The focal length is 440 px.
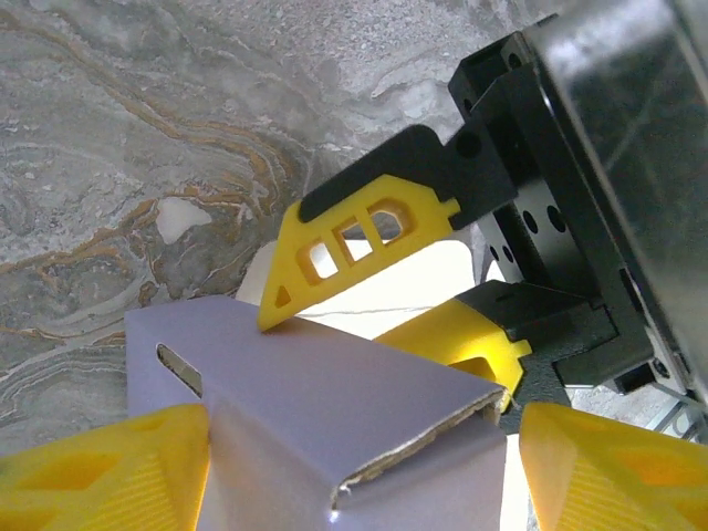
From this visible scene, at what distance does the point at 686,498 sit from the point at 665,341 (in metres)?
0.05

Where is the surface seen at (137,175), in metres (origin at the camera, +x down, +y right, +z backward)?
(-0.037, -0.090, -0.176)

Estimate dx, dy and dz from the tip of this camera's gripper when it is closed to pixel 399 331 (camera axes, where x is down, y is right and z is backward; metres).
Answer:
(-0.014, 0.011, -0.044)

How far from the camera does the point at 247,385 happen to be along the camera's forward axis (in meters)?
0.09

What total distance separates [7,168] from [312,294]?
13.3 cm

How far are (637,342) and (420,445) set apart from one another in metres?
0.06

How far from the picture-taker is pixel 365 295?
221 millimetres

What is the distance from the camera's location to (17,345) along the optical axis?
0.16 m

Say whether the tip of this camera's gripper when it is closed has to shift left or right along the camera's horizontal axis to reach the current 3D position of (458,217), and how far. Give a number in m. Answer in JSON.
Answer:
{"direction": "right", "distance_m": 0.022}

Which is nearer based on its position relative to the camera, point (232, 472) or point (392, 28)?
point (232, 472)

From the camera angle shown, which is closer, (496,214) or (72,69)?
(496,214)

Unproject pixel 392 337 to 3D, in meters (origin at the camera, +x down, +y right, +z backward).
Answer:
(0.022, 0.010, -0.134)

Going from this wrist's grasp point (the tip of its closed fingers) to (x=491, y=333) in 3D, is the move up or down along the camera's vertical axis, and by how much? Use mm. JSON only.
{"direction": "up", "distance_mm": 19}

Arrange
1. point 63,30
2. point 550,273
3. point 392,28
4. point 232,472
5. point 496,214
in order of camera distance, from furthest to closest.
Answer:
point 392,28, point 63,30, point 496,214, point 550,273, point 232,472

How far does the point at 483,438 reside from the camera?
76 mm

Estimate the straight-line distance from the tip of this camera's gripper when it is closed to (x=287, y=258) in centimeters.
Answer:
4.8

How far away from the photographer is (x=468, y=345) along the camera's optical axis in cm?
10.6

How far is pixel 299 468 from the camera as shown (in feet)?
0.22

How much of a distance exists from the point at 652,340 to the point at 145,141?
7.33 inches

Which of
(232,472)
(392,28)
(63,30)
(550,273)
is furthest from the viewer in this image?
(392,28)

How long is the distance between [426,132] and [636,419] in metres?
0.33

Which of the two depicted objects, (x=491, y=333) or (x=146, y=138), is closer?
(x=491, y=333)

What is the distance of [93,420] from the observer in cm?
17.6

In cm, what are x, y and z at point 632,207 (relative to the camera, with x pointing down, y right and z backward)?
(-1.2, 5.7, -9.0)

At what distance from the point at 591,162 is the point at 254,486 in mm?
95

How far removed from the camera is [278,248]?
116 mm

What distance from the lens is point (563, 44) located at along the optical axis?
9.1cm
